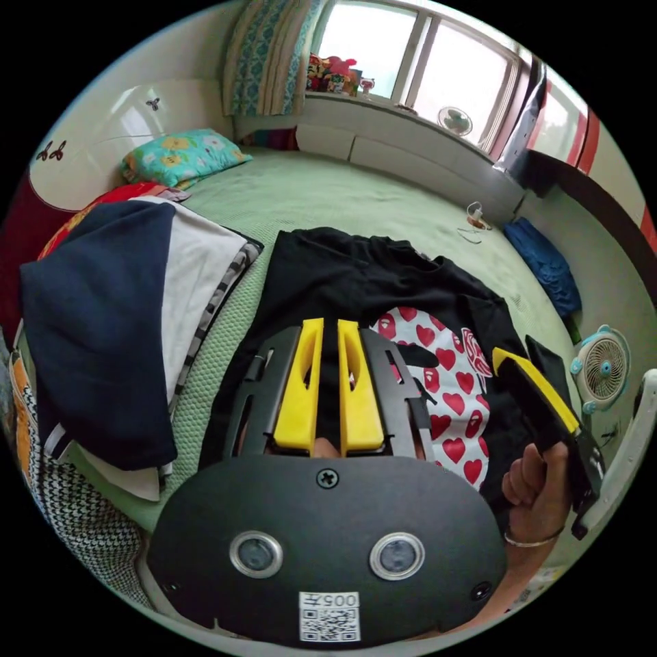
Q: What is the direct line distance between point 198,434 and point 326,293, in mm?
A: About 280 millimeters.
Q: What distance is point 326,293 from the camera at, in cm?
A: About 31 centimeters.
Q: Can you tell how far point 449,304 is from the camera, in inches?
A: About 15 inches.
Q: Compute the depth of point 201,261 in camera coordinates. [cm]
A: About 24 centimeters.
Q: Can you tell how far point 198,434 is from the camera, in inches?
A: About 7 inches.
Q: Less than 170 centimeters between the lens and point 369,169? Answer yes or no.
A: Yes.
